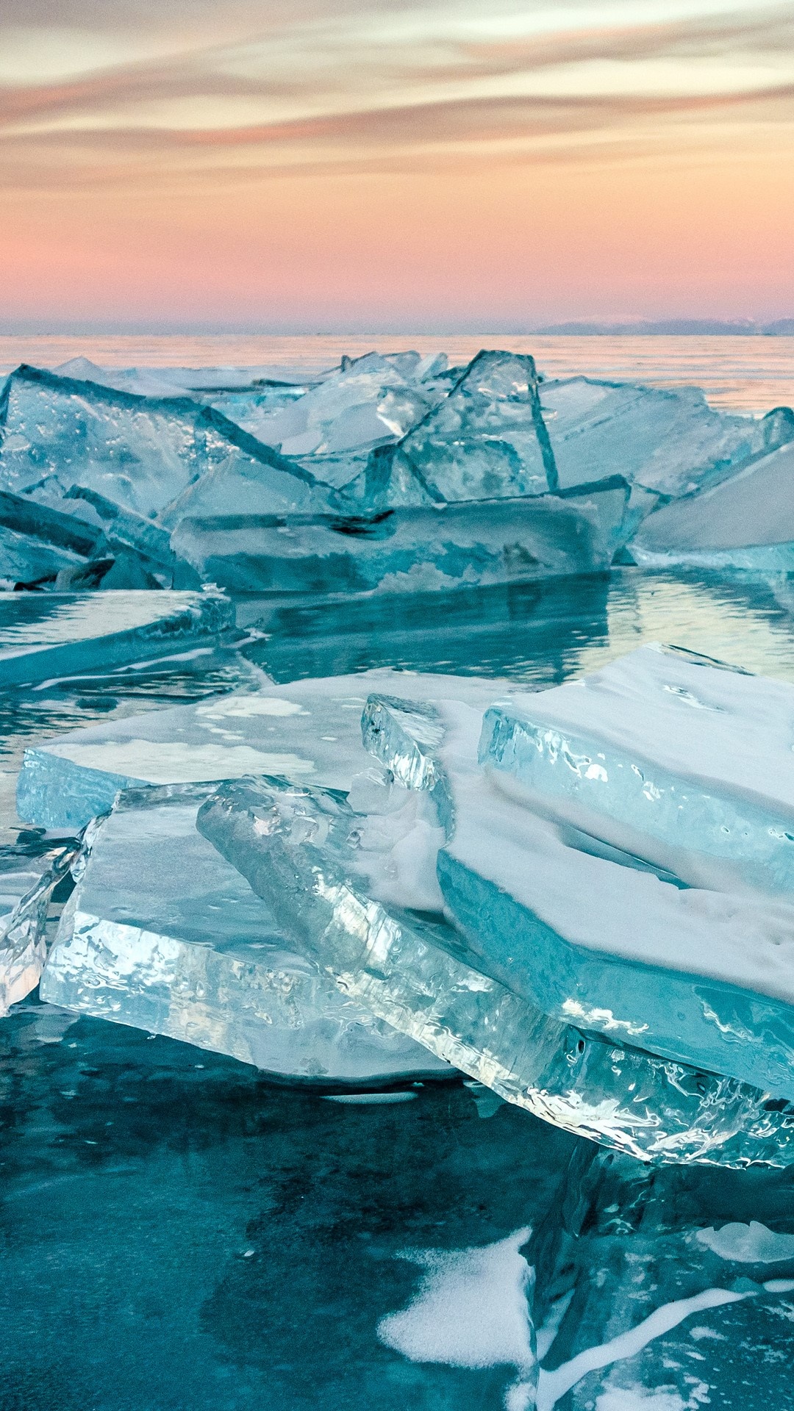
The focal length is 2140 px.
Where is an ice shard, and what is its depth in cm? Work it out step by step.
Pixel: (220, 742)
Opposite edges: (18, 789), (505, 683)
Size in pixels = sqrt((505 - 18)**2 + (789 - 683)**2) = 498 px
Physical size ~ 100.0 cm
Depth = focal length * physical size / size in pixels = 2140 * 100.0 / 498 = 429.7 cm
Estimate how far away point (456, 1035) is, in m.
3.094
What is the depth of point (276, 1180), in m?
3.068
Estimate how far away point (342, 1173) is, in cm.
308.9
